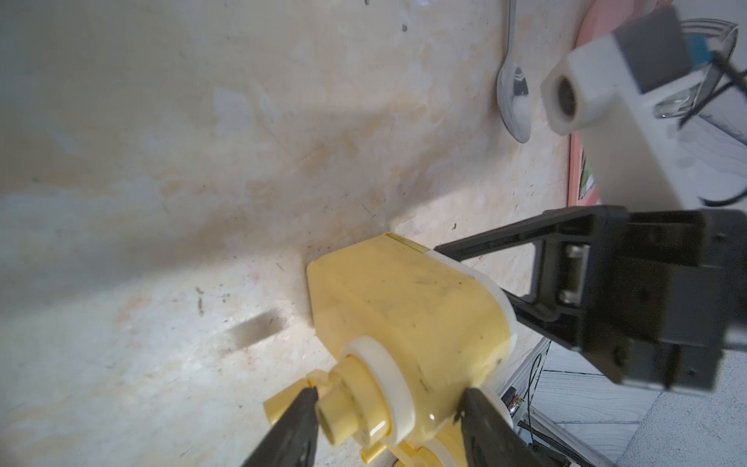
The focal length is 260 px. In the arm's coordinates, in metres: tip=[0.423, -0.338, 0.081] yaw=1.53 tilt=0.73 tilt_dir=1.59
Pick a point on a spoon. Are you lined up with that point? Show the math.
Spoon: at (512, 90)
Going straight down, the gripper lands at: (378, 388)
Error right in the picture ≈ 0.167 m
Error up in the picture ≈ 0.099 m
Picture right, in the arm's axes = (cos(yaw), sin(yaw)) = (cos(1.53), sin(1.53)) = (0.041, 0.999)
Picture up, in the arm's axes = (-sin(yaw), cos(yaw)) = (-0.999, 0.041)
Move = error right × picture right + error up × picture up = 0.167 × (0.041, 0.999) + 0.099 × (-0.999, 0.041) = (-0.092, 0.171) m
Goal = tip + move = (0.423, -0.338) + (-0.092, 0.171) = (0.331, -0.167) m
Distance to move = √((-0.092)² + 0.171²) = 0.194 m
Lined up (within 0.02 m)? 0.194 ≥ 0.02, so no
